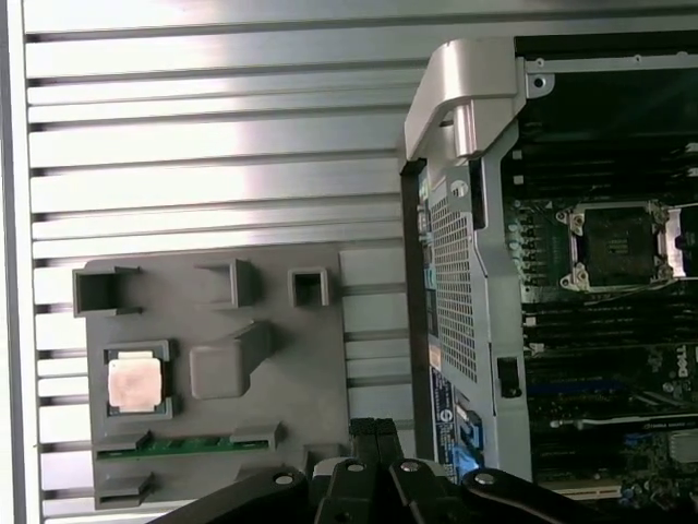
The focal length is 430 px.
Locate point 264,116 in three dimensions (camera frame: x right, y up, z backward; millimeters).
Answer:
(-73, 132, -381)

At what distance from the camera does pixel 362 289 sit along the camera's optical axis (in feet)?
1.240

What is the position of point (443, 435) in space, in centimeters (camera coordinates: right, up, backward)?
(8.0, -14.0, -35.8)

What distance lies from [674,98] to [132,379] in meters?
0.439

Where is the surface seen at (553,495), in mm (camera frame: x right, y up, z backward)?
(49, -54, -102)

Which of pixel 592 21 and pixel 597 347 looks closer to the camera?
pixel 597 347

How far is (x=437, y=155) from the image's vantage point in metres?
0.301

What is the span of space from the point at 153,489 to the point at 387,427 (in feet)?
0.993

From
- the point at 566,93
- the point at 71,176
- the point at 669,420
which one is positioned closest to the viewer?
the point at 566,93

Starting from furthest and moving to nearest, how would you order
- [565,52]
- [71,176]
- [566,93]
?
1. [71,176]
2. [566,93]
3. [565,52]

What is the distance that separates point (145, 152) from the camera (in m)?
0.378

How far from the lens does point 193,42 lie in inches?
15.03

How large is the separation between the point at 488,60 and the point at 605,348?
268mm

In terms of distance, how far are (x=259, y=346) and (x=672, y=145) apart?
0.378 m

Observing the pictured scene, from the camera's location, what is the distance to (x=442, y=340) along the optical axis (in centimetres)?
31.0

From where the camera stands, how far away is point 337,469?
4.35 inches

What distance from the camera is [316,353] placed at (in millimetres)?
370

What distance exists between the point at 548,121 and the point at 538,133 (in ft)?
0.095

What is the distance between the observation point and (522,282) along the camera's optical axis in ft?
1.180

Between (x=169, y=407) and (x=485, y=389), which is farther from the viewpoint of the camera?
(x=169, y=407)

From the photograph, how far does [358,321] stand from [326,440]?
0.104 m

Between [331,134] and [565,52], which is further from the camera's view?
[331,134]

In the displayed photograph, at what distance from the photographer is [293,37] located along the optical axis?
0.384 meters
